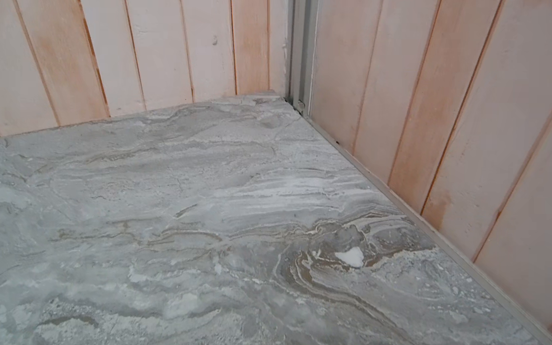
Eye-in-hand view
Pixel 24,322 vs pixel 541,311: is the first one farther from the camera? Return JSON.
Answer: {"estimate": false}
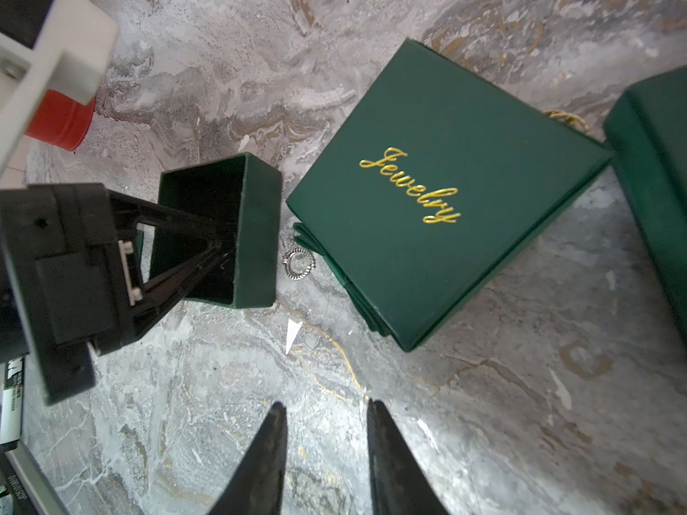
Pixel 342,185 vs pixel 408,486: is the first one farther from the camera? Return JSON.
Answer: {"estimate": true}
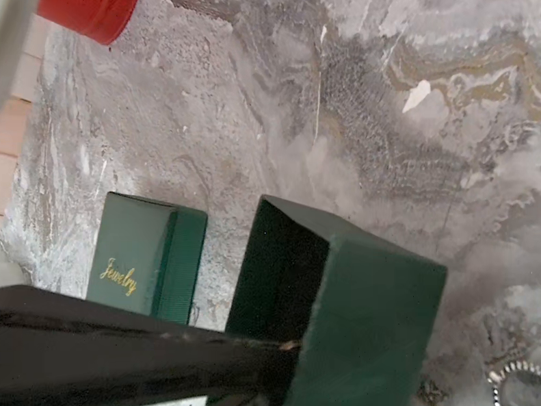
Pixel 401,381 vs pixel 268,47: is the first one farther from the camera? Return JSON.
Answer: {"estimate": false}
